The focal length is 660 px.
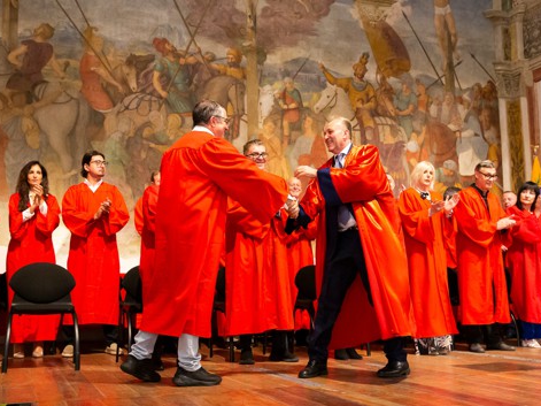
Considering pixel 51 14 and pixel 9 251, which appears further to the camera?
pixel 51 14

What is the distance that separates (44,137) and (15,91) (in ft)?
2.62

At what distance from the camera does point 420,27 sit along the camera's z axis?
12775mm

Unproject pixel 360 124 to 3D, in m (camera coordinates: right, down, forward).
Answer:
(1.62, -1.42, 12.02)

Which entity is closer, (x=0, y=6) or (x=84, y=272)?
(x=84, y=272)

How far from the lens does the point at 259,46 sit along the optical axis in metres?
11.4

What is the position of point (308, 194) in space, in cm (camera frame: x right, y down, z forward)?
(30, -6, 530)

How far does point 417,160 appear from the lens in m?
12.3

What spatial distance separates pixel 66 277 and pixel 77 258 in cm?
144

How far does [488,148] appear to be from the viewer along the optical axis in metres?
13.0

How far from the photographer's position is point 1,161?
945cm

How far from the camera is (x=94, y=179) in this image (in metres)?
7.83

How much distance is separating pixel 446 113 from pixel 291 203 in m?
8.19

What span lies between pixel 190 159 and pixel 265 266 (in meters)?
2.01

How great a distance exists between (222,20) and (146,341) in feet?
25.1

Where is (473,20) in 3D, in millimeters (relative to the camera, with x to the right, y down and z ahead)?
(4050, -3644, 13304)

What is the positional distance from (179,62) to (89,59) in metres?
1.46

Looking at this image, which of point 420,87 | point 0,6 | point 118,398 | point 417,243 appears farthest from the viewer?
point 420,87

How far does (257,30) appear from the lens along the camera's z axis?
37.5 feet

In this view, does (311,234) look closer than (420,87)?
Yes

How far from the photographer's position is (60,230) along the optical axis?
9.61 m

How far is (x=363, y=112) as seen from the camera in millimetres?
12049

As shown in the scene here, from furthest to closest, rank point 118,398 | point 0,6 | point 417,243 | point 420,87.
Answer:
1. point 420,87
2. point 0,6
3. point 417,243
4. point 118,398
